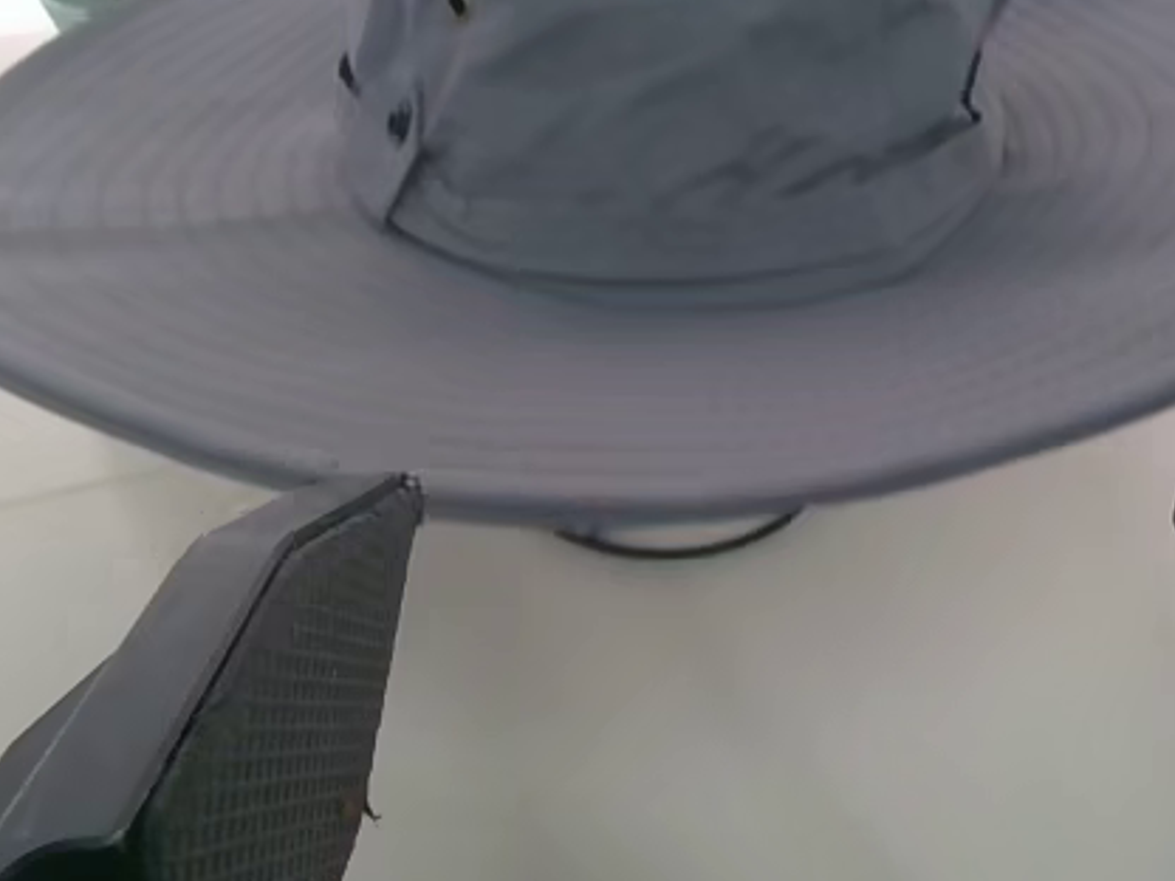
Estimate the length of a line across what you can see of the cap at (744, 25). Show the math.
Real size ≈ 14.0 cm
Edges: (348, 25), (995, 25)
Apparent size = 995 − 348 = 647 px
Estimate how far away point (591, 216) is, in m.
0.23
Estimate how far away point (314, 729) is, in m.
0.08
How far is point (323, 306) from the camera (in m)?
0.20
